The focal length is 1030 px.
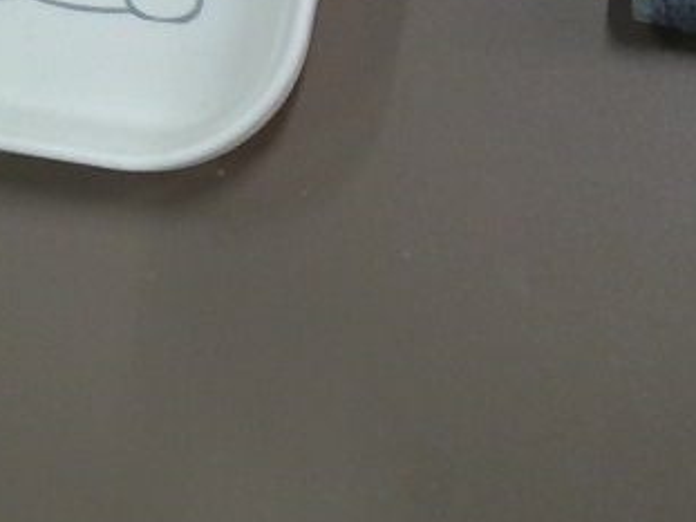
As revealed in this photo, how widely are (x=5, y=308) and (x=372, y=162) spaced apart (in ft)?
0.286

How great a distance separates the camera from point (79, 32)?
0.800 feet

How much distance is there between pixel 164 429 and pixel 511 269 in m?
0.081

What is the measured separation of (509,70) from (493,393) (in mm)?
69

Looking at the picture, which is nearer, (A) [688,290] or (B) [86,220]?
(A) [688,290]

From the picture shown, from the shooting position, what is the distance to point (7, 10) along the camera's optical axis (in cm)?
24.9

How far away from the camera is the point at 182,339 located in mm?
232

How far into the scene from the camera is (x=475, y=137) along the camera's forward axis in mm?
222

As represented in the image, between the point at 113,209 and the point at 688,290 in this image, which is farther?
the point at 113,209

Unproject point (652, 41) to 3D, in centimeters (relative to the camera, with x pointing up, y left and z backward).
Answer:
(4.7, -6.6, -21.5)

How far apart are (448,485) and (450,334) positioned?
0.100 ft

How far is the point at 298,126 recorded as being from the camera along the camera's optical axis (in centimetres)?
23.1

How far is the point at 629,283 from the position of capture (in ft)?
0.692

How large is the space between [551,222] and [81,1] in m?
0.120

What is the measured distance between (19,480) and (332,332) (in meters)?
0.074

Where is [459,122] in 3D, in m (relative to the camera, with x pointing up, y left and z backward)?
(0.030, -0.024, -0.223)

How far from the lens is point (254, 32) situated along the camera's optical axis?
9.18 inches

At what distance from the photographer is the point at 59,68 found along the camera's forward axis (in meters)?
0.244

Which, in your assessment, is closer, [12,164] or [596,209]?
[596,209]

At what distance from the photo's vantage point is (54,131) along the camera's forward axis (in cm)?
23.6

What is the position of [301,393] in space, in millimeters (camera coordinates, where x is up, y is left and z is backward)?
(-28, 10, -225)
